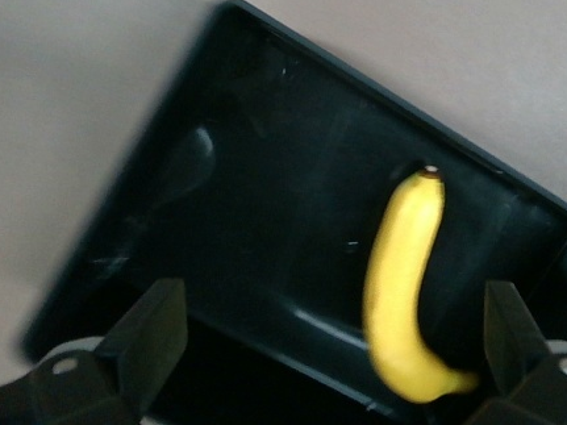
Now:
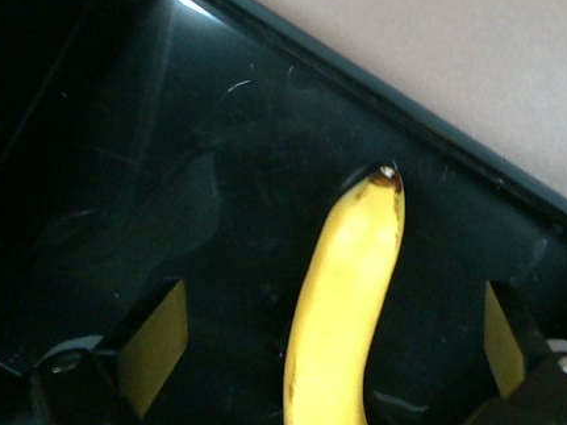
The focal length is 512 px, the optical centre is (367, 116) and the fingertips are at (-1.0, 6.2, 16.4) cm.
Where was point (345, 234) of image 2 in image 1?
[406, 209]
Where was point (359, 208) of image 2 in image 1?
[416, 192]
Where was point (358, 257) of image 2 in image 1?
[416, 222]
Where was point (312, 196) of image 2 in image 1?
[379, 184]
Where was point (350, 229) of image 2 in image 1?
[410, 206]
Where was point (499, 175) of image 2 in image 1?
[496, 168]
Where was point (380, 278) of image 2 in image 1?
[429, 235]
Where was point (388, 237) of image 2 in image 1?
[434, 210]
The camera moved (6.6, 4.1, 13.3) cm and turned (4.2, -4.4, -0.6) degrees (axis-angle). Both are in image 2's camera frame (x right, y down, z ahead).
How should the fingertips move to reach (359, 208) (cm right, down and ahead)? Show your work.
Same point in image 1: (416, 192)
Lens distortion: small
With the camera's turn undone = (416, 192) rotated by (-4.2, 4.4, 0.6) degrees = (456, 233)
Disparity in x = 456 - 359 = 97 px
Pixels from centre = 456 - 367 = 89 px
Depth = (focal length * move right - pixels from centre * move ahead) / disparity = (512 * 6.6 - 89 * 13.3) / 97 = (3379.2 - 1183.7) / 97 = 2195.5 / 97 = 22.6 cm
Right of the camera = (x - centre x) * depth / focal length = (359 - 367) * 22.6 / 512 = -0.4 cm
Down from the camera = (y - centre y) * depth / focal length = (208 - 116) * 22.6 / 512 = 4.1 cm
Offset = (right, down, depth) - fingertips = (-0.4, 4.1, 22.6) - (-1.0, 6.2, 16.4) = (0.6, -2.1, 6.2) cm
Between the fingers? no
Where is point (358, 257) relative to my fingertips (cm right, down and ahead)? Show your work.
Same point in image 1: (416, 222)
Lens distortion: small
With the camera's turn undone = (416, 222) rotated by (-4.2, 4.4, 0.6) degrees = (456, 264)
Disparity in x = 456 - 358 = 98 px
Pixels from centre = 456 - 367 = 89 px
Depth = (focal length * move right - pixels from centre * move ahead) / disparity = (512 * 6.6 - 89 * 13.3) / 98 = (3379.2 - 1183.7) / 98 = 2195.5 / 98 = 22.4 cm
Right of the camera = (x - centre x) * depth / focal length = (358 - 367) * 22.4 / 512 = -0.4 cm
Down from the camera = (y - centre y) * depth / focal length = (257 - 116) * 22.4 / 512 = 6.2 cm
Offset = (right, down, depth) - fingertips = (-0.4, 6.2, 22.4) - (-1.0, 6.2, 16.4) = (0.6, 0.0, 6.0) cm
Between the fingers? no
